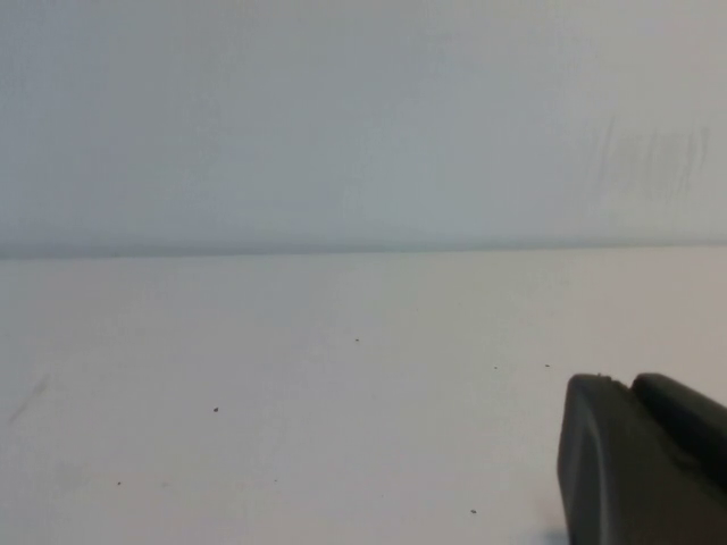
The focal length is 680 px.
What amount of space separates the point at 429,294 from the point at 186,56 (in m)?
0.310

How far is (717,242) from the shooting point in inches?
28.70

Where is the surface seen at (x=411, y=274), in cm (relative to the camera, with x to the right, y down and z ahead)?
(5.1, -0.7, 66.9)

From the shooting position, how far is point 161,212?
0.701 metres

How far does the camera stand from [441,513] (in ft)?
1.200

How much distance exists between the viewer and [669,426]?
93 millimetres

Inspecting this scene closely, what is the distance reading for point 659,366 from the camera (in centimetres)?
49.1

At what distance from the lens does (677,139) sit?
0.678m

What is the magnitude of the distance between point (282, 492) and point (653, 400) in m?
0.311

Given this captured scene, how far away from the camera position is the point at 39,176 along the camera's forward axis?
2.229 feet

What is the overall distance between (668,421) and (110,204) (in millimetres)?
677

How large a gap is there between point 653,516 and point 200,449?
0.382 m

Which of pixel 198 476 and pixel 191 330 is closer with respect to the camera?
pixel 198 476

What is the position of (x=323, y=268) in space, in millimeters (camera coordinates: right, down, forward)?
(-37, -13, 694)

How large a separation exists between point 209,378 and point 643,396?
427 mm

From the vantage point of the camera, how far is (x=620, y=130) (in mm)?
673

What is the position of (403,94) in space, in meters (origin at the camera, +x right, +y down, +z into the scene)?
(0.042, -0.178, 0.653)

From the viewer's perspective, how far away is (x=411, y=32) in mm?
625

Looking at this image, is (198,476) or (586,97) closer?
(198,476)

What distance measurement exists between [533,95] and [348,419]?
38.1 centimetres

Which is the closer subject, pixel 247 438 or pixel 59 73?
pixel 247 438
